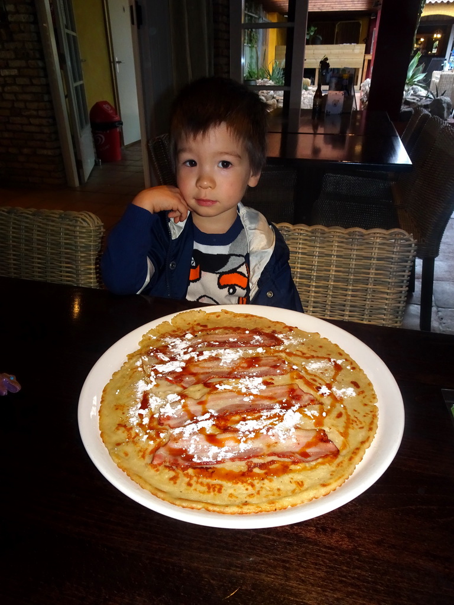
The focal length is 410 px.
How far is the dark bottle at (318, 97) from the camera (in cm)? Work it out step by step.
Edges: (319, 79), (316, 115)
Real span ≈ 32.6 cm
Span in pixels = √((319 - 316)² + (115 - 79)²) = 36 px
Depth = focal length · real span / span in pixels = 410 · 32.6 / 36 = 371.3 cm
